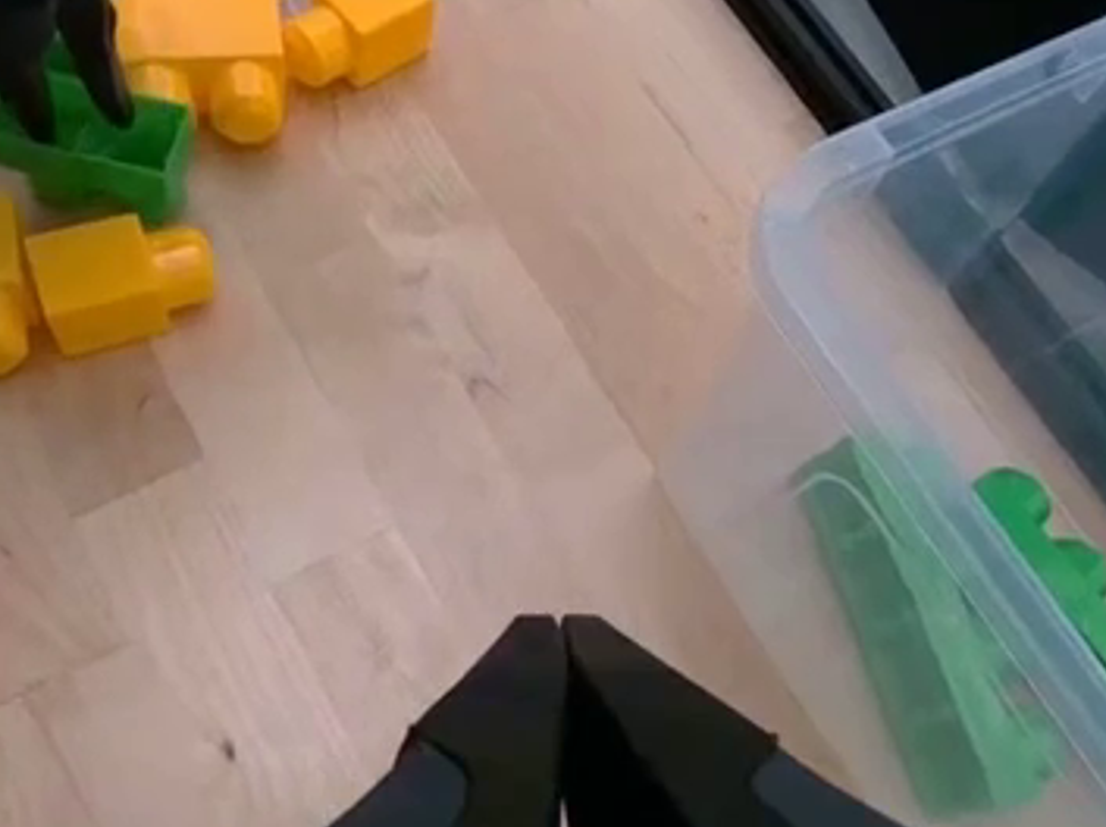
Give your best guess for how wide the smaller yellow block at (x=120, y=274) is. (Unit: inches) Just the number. 1.6
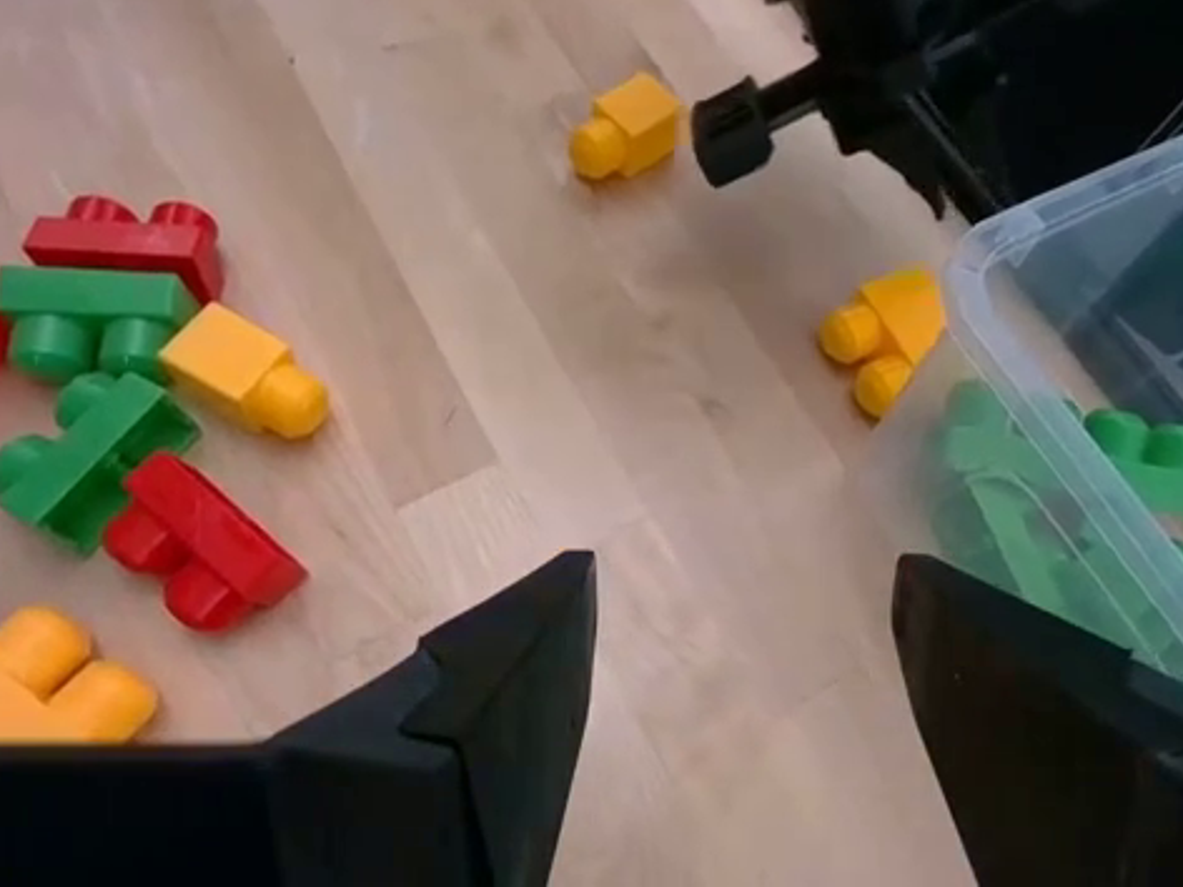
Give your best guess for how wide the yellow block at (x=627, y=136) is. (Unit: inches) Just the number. 1.6
